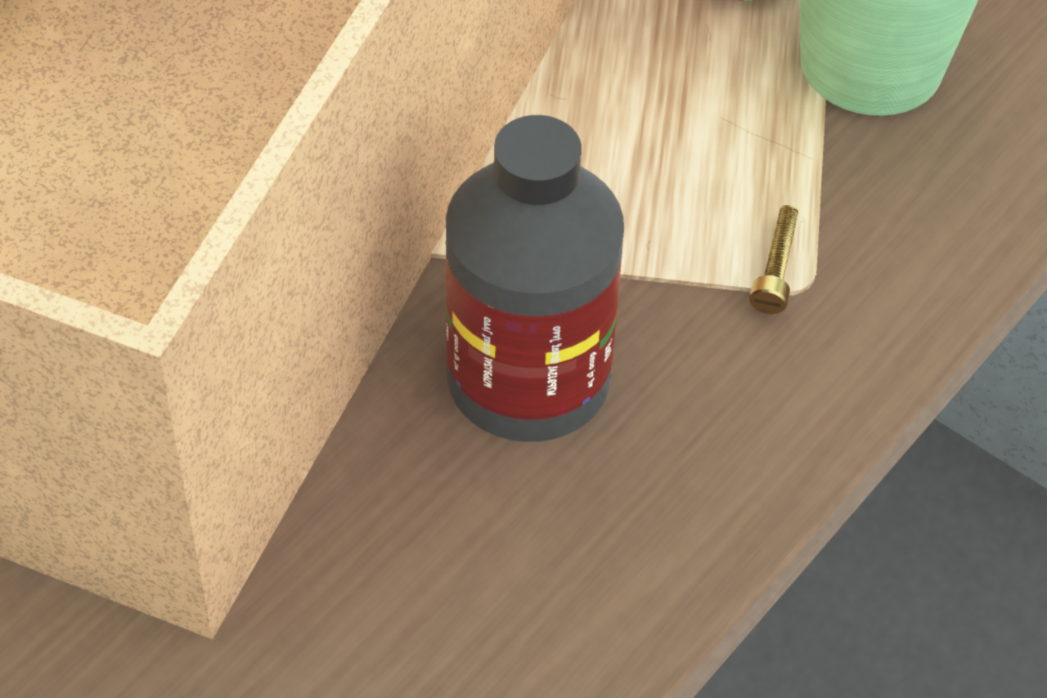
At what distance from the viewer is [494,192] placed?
0.768 metres

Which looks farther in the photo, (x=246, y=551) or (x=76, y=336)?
(x=246, y=551)

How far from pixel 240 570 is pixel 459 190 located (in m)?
0.157

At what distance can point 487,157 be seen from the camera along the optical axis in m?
0.927

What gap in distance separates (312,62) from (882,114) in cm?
24.6

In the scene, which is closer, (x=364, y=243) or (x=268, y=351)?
(x=268, y=351)

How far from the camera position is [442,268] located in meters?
0.895

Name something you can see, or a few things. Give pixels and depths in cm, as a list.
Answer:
- bolt [772,282]: 87.1 cm

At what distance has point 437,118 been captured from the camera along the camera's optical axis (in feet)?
2.763

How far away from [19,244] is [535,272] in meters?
0.242

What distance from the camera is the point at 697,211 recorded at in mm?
912

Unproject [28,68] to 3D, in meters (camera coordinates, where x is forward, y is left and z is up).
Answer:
(0.951, 0.213, 0.121)

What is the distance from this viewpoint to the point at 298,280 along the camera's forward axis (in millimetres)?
751

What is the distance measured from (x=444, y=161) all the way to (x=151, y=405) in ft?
0.747

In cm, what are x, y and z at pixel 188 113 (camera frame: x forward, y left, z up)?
(93.8, 14.2, 10.0)

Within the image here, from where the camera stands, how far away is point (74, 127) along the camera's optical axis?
93.2cm

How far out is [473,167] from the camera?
2.997ft

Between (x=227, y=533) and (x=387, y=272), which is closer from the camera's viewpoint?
(x=227, y=533)
